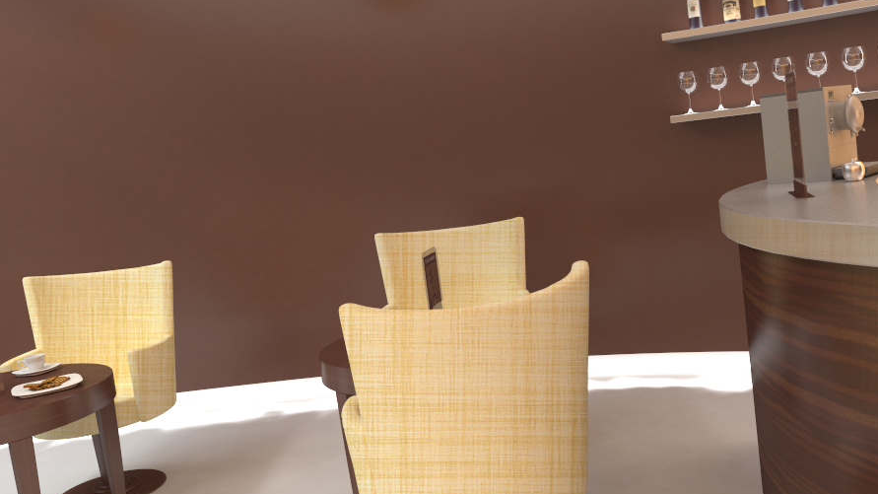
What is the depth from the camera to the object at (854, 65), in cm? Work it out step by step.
Edge pixels: (854, 46), (854, 93)
True size parallel to the image plane ≈ 22.7 cm
Size in the image = 93 - 46 = 47 px
Focal length ≈ 870 px
Depth = focal length × true size / size in the image = 870 × 22.7 / 47 = 420.2 cm
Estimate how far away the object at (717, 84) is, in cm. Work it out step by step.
Edge pixels: (714, 66), (722, 110)
True size parallel to the image plane ≈ 22.9 cm
Size in the image = √((722 - 714)² + (110 - 66)²) = 45 px
Depth = focal length × true size / size in the image = 870 × 22.9 / 45 = 442.7 cm
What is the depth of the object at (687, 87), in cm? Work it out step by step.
Edge pixels: (685, 71), (691, 114)
True size parallel to the image plane ≈ 22.8 cm
Size in the image = √((691 - 685)² + (114 - 71)²) = 43 px
Depth = focal length × true size / size in the image = 870 × 22.8 / 43 = 461.3 cm
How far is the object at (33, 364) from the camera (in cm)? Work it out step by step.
Edge pixels: (13, 371), (59, 366)
True size parallel to the image plane ≈ 19.0 cm
Size in the image = √((59 - 13)² + (371 - 366)²) = 46 px
Depth = focal length × true size / size in the image = 870 × 19.0 / 46 = 359.3 cm
